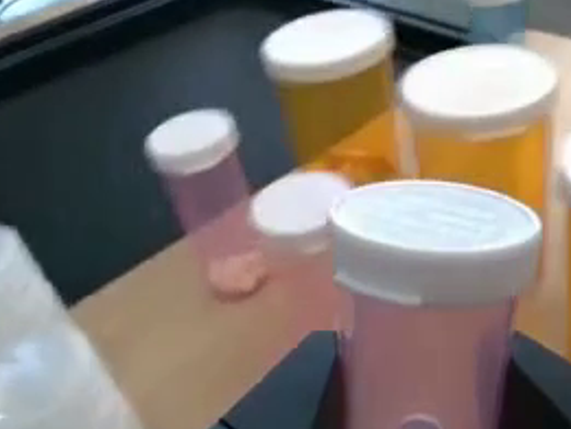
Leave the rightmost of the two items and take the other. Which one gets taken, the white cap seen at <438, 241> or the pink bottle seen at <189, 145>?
the pink bottle
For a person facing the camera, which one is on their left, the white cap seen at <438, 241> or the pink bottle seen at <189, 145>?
the white cap
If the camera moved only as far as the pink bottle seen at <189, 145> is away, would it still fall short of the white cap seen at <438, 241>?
no
